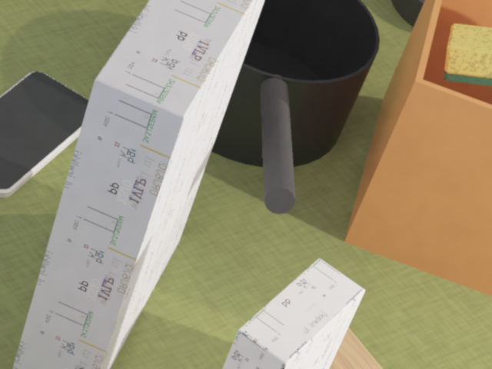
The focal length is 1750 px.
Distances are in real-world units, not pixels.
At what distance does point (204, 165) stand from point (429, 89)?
175 millimetres

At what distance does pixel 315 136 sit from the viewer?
4.676 feet

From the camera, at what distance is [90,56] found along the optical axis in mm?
1474

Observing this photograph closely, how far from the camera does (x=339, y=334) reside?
111.7cm

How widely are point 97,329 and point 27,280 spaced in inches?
5.78

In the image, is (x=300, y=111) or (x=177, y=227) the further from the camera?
(x=300, y=111)

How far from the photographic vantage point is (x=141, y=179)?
1049mm

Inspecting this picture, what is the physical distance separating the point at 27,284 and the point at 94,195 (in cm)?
21.6

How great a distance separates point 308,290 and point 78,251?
0.15 meters

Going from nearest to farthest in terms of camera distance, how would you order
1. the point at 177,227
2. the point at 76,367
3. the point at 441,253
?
1. the point at 76,367
2. the point at 177,227
3. the point at 441,253

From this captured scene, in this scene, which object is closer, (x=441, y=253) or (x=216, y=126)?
(x=216, y=126)

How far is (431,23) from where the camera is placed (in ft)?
4.41

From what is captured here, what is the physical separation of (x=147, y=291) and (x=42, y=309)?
0.13m

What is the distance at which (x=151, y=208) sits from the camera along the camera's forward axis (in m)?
1.06

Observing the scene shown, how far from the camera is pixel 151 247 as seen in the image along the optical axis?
1149 millimetres

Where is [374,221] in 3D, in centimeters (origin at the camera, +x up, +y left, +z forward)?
(-2.9, -10.1, 137.1)

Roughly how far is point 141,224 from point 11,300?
0.697 ft

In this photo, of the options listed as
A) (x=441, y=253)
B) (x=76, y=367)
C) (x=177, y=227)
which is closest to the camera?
(x=76, y=367)

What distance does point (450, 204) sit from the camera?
4.413ft

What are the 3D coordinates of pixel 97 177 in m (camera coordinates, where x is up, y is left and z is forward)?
(0.004, 0.090, 1.059)

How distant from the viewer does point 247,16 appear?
111.9cm

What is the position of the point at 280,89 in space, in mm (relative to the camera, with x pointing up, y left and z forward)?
(73, -27, 1350)

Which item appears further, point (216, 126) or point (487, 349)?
point (487, 349)
